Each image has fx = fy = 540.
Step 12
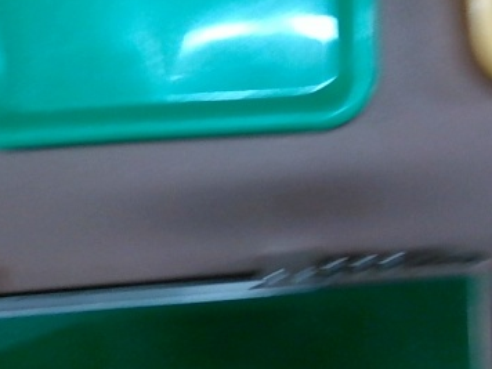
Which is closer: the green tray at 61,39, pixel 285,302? Pixel 285,302
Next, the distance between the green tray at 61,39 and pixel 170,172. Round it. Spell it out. Eleven centimetres
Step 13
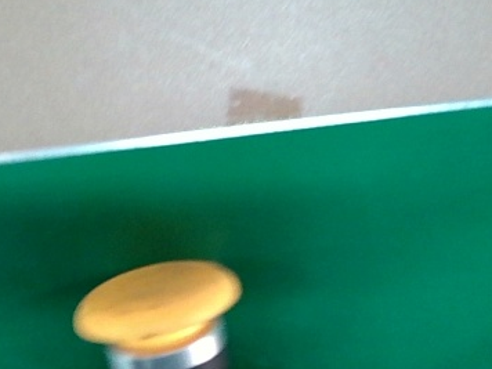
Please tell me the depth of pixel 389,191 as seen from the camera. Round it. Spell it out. Fourteen centimetres
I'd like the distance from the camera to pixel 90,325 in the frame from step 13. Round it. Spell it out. Thirteen centimetres
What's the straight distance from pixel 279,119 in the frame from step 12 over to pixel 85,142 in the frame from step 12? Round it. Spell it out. Thirteen centimetres
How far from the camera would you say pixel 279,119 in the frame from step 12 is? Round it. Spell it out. Thirty-one centimetres
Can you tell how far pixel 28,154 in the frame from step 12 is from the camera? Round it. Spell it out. Thirty-four centimetres
